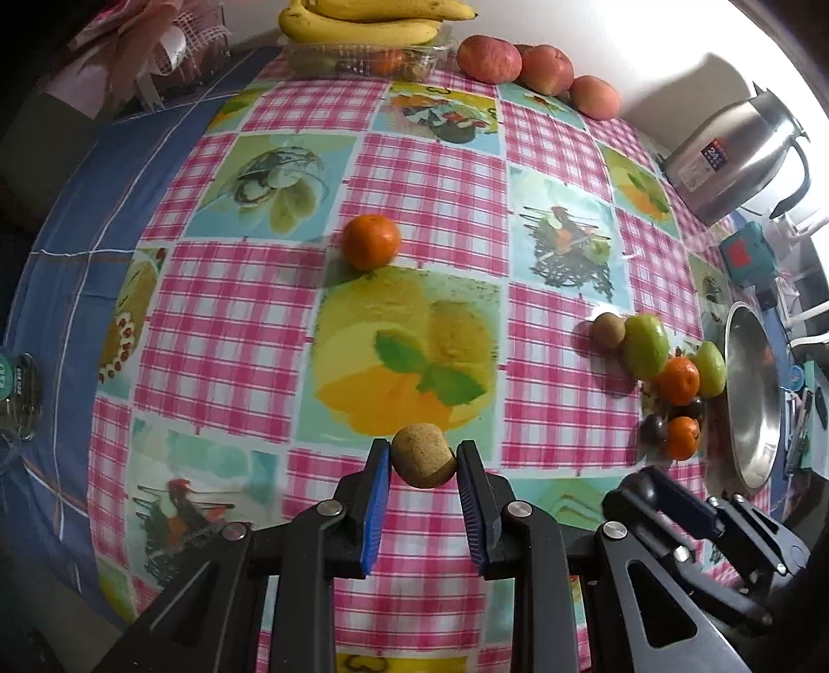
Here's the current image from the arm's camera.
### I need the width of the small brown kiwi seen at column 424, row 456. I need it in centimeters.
About 2.1 centimeters

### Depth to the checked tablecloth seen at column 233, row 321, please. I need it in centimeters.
About 17.2 centimeters

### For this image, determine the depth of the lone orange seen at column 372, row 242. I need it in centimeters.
About 16.6 centimeters

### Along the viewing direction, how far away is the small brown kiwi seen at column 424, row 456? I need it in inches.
About 4.2 inches

